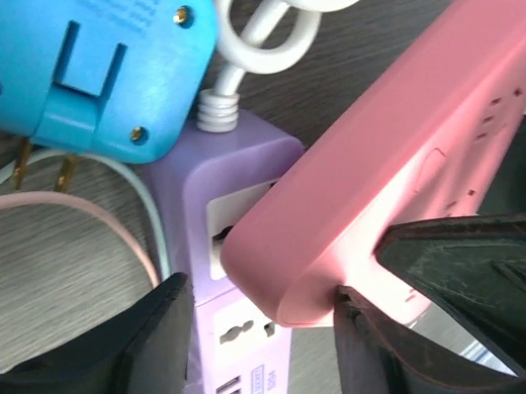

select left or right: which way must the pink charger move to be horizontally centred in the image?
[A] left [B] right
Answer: [A] left
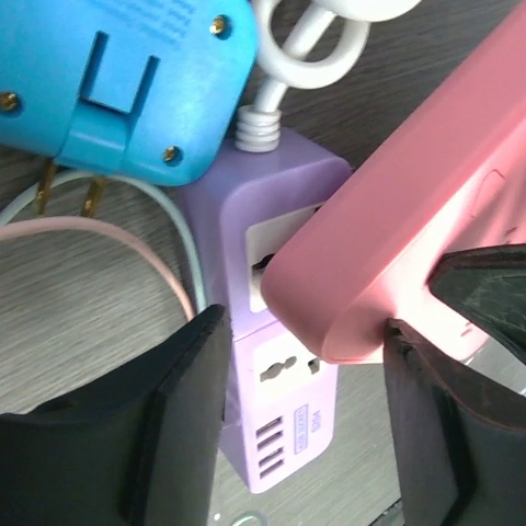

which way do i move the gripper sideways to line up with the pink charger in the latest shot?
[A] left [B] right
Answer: [B] right
